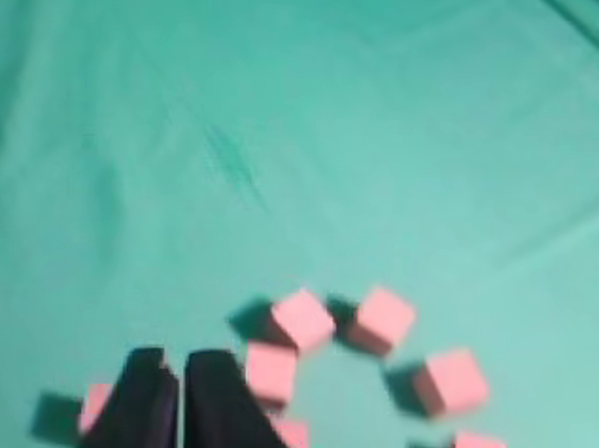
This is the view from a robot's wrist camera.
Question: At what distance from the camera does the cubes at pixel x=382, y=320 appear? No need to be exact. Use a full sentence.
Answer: In this image, the depth of the cubes at pixel x=382, y=320 is roughly 23 inches.

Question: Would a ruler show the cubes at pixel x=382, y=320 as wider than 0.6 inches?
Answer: yes

